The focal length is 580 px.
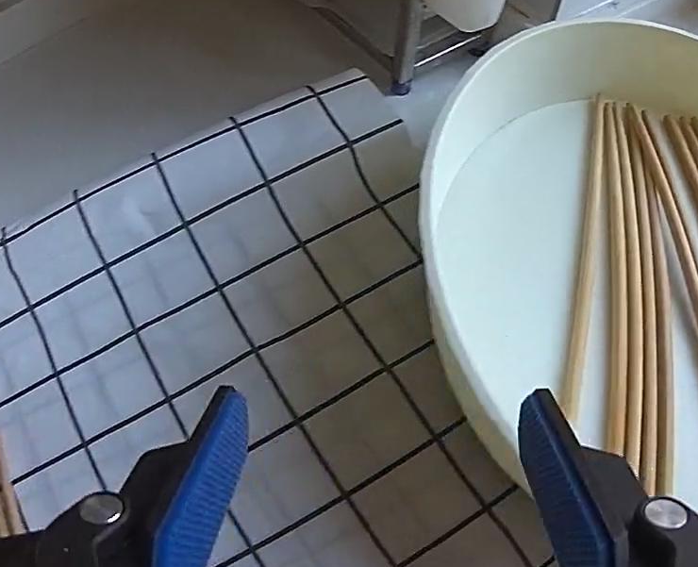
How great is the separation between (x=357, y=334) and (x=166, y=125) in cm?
17.9

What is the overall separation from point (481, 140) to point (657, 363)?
14.6 centimetres

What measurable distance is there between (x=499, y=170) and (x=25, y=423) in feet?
0.891

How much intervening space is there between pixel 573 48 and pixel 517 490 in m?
0.230

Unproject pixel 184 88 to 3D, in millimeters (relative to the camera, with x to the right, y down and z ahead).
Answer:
(-108, -125, 348)

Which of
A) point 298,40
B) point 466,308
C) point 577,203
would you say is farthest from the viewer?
point 298,40

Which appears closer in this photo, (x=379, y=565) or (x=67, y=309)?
(x=379, y=565)

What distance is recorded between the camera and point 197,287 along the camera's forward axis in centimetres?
28.1

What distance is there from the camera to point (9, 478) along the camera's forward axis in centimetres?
23.1

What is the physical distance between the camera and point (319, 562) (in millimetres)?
224

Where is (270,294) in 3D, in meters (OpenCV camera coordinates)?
(-0.038, 0.006, 0.280)

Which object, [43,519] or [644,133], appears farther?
[644,133]

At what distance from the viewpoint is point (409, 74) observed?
33.1 centimetres

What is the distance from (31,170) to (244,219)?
15.1 centimetres

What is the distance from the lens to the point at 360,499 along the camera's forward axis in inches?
9.33

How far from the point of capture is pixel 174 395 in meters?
0.256

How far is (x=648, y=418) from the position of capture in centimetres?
22.6

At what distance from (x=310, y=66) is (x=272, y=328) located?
0.603 ft

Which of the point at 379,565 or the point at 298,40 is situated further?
the point at 298,40

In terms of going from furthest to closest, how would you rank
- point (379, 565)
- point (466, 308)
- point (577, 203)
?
point (577, 203) → point (466, 308) → point (379, 565)

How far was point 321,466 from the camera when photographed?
0.243 meters

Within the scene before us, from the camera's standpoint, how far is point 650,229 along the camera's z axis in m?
0.272

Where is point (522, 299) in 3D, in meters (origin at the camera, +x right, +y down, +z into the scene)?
(0.079, 0.008, 0.256)
